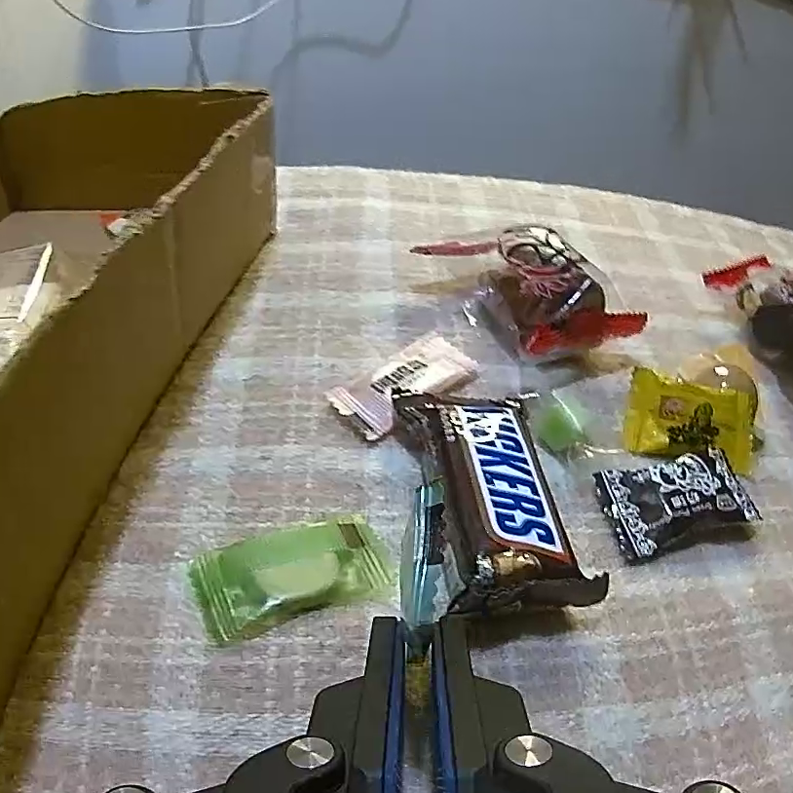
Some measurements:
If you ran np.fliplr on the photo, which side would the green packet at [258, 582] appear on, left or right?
Right.
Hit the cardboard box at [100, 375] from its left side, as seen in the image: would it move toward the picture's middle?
Yes.
